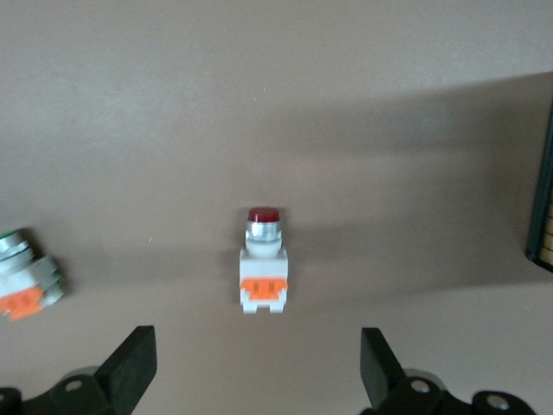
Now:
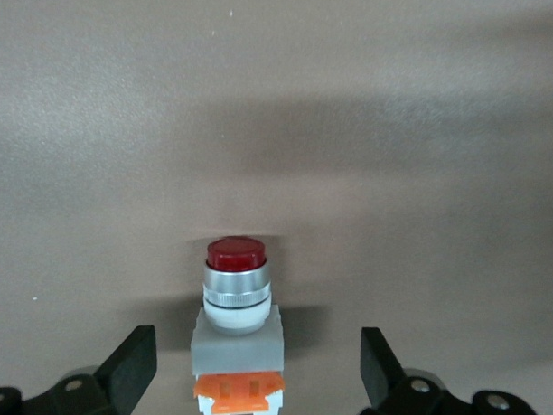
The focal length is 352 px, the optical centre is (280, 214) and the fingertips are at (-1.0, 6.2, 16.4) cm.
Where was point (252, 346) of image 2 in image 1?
[271, 264]
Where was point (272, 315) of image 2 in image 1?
[281, 249]
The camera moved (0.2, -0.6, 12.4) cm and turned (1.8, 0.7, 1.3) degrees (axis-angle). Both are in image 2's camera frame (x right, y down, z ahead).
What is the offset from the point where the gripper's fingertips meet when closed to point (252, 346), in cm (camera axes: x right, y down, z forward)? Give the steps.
In image 1: (271, 264)
Lens distortion: small
Without the rotation = (271, 264) rotated by (-1.8, -0.7, -1.3) degrees = (268, 276)
Parallax in y = 276 - 346 = -70 px
Pixels from centre = 276 - 214 = 62 px
Depth = (focal length × move down - pixels from centre × move ahead) / parallax = (352 × (-0.6) - 62 × 12.4) / (-70) = (-211.2 - 768.8) / (-70) = -980 / (-70) = 14.0 cm
Right of the camera = (x - centre x) × depth / focal length = (252 - 280) × 14.0 / 352 = -1.1 cm
Down from the camera = (y - centre y) × depth / focal length = (346 - 214) × 14.0 / 352 = 5.2 cm
Offset = (right, down, depth) - fingertips = (-1.1, 5.2, 14.0) - (-1.0, 6.2, 16.4) = (-0.1, -1.0, -2.4) cm
Between the fingers? maybe
